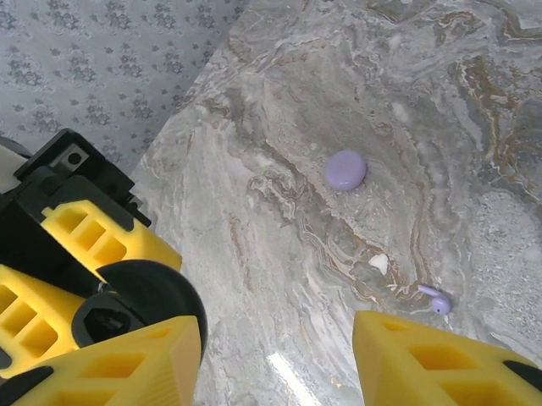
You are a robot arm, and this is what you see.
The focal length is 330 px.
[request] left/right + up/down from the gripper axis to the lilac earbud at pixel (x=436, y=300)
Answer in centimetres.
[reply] 15 cm right, 13 cm down
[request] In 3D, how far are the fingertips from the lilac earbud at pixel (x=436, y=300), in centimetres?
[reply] 25 cm
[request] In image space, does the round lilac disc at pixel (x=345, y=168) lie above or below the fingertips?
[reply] above
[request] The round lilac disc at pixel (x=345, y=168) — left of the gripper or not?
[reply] no
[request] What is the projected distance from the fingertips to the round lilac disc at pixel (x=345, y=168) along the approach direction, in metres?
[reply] 0.29 m
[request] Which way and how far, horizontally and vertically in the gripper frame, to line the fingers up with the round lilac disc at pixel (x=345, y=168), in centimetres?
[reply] 8 cm right, 5 cm down
